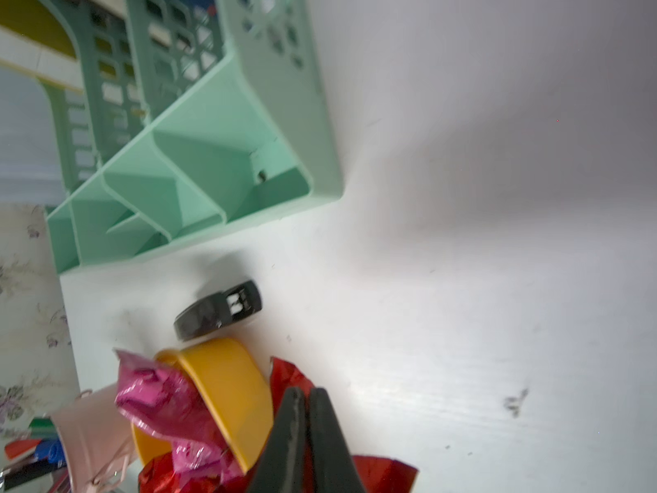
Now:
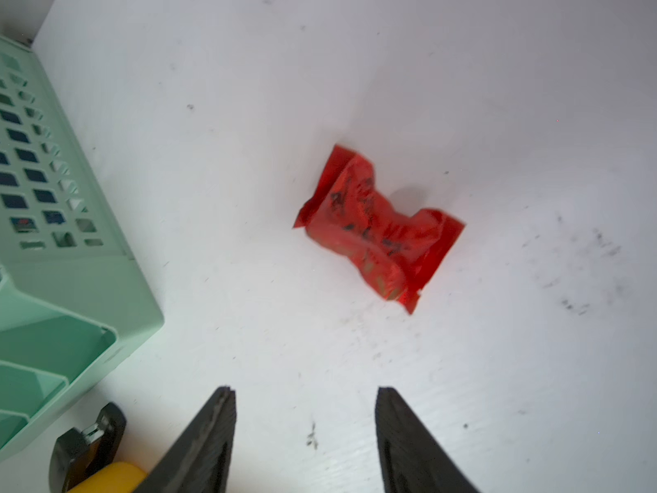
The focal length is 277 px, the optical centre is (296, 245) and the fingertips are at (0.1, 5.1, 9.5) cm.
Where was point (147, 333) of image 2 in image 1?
[321, 200]
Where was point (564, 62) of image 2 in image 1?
out of view
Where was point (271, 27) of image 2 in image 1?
out of view
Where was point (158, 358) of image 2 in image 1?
[318, 235]
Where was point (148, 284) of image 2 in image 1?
[337, 143]
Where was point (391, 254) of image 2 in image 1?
out of view
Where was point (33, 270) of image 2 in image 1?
[253, 60]
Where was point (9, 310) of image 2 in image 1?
[208, 107]
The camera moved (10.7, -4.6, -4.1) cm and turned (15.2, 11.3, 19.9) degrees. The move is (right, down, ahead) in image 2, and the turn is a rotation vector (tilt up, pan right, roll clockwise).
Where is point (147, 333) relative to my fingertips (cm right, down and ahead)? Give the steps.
Match in image 1: (321, 200)
Lens distortion: small
With the camera's turn undone = (321, 200) rotated by (-15.2, -11.3, -19.9) degrees = (263, 276)
Disparity in x = 263 − 147 = 116 px
Pixels from centre = 263 − 296 = -33 px
Depth = (focal length × move right − pixels from centre × move ahead) / disparity = (277 × 10.7 − (-33) × (-4.1)) / 116 = (2963.9 − 135.3) / 116 = 2828.6 / 116 = 24.4 cm
Right of the camera ≈ -13.2 cm
Down from the camera ≈ 7.2 cm
From the fingertips = (right, down, depth) − fingertips = (-13.2, 7.2, 24.4) − (0.1, 5.1, 9.5) = (-13.3, 2.1, 14.9) cm
Between the fingers? no
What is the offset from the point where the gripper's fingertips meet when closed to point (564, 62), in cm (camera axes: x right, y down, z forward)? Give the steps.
Match in image 1: out of view, so can't triangulate
Depth ≈ 13.8 cm
Right of the camera ≈ 13.4 cm
Down from the camera ≈ -8.6 cm
From the fingertips = (right, down, depth) − fingertips = (13.4, -8.6, 13.8) − (0.1, 5.1, 9.5) = (13.3, -13.7, 4.3) cm
Between the fingers? no
